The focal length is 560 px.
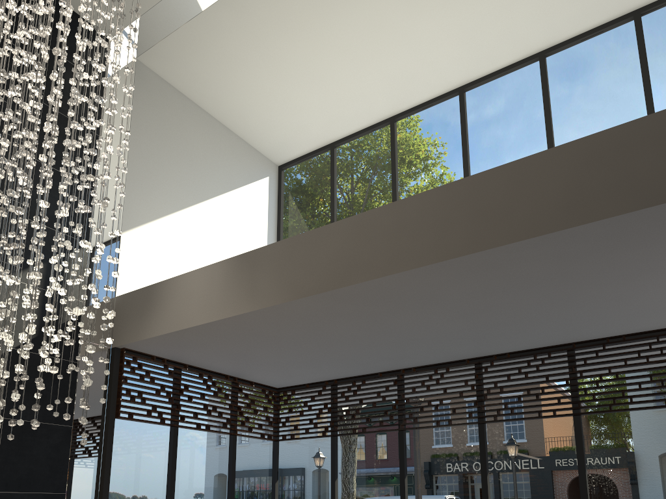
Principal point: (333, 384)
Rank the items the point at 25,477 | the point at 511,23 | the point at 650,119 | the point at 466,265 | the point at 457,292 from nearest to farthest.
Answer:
the point at 650,119 → the point at 466,265 → the point at 457,292 → the point at 25,477 → the point at 511,23

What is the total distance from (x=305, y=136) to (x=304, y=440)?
383 cm

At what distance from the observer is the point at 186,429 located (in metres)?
5.78

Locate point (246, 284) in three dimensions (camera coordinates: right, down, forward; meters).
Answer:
(-0.67, -0.77, 4.30)

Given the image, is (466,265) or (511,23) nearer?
(466,265)

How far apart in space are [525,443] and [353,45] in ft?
14.2

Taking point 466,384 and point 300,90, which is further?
point 300,90

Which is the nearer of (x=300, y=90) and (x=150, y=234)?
(x=150, y=234)

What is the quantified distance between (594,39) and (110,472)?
6.18 meters

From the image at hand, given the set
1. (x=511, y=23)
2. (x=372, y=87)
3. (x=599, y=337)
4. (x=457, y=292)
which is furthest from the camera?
(x=372, y=87)

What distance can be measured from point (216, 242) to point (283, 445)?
8.25ft

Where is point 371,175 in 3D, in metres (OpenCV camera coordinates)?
(0.46, -2.53, 6.78)

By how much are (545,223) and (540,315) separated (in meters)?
1.39

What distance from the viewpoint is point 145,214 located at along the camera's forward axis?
5.68 metres

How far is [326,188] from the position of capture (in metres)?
7.14

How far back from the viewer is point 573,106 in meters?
5.49

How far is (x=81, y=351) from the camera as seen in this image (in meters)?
4.92

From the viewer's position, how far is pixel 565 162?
3.04 meters

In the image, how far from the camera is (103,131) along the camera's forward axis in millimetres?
5384

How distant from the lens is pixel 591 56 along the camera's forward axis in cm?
548

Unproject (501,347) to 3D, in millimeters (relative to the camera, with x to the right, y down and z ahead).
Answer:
(1556, -335, 5191)

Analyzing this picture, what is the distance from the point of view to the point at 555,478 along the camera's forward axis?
4.98 m

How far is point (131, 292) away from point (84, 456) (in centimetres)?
153
